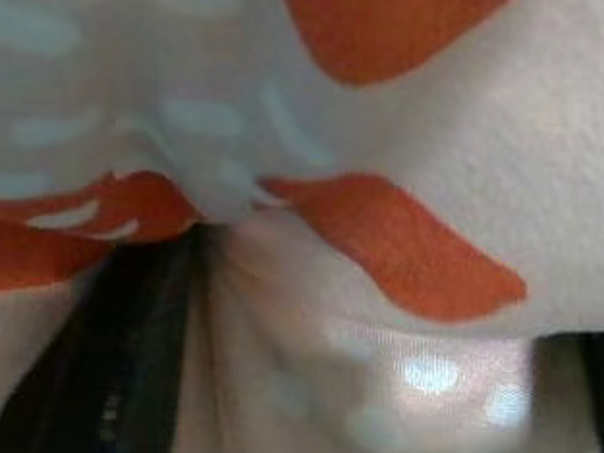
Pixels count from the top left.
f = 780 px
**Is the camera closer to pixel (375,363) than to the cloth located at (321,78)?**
no

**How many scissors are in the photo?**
None

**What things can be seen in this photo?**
Patterned fabric and dark gripper-like parts

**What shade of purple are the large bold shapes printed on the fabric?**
They're orange-red, not purple.

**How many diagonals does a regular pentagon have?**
A regular pentagon has five diagonals.

